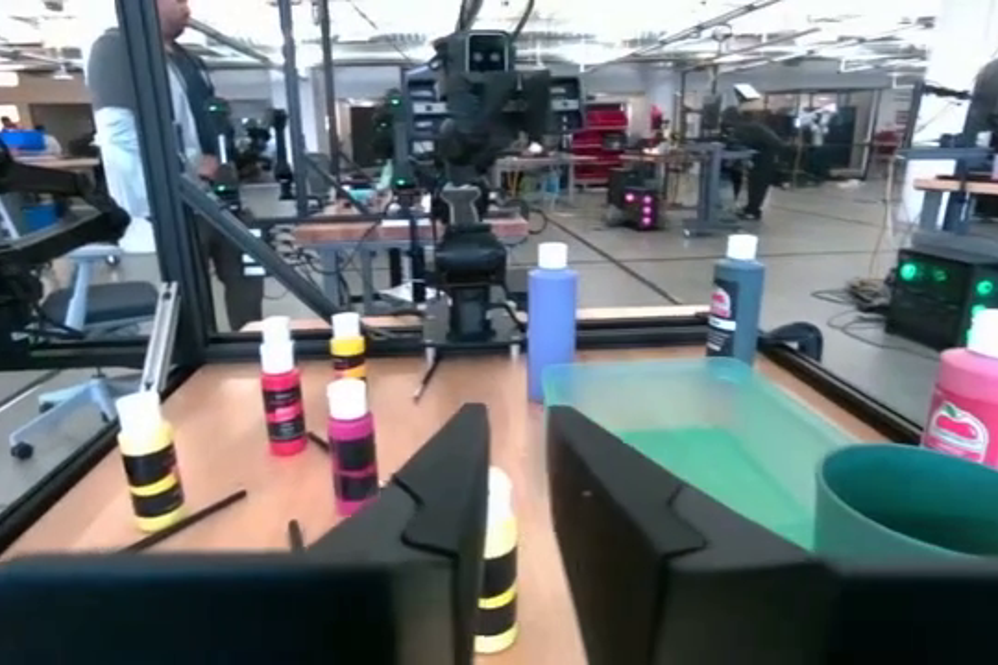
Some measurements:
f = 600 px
Which way in the image would the teal cup need to slide to cover the yellow bottle at (146, 433), right or left? Answer: Left
In the camera image, with column numbers increasing leftward, does the yellow bottle at (146, 433) have a smaller or larger column number than the gripper? Answer: Larger
Hooking the pink bottle at (993, 386) and towing it leftward across the picture would take it which way, away from the centre or toward the centre? Answer: Toward the centre
Which statement about distance from the camera is true: the yellow bottle at (146, 433) is nearer or the teal cup is nearer? Answer: The teal cup is nearer
Suppose a sound pulse were emitted from the camera. Which would it hit later, the yellow bottle at (146, 433) or the teal cup? Answer: The yellow bottle
If the teal cup is the target, which direction of camera turn would correct the aim, left or right? Answer: Right
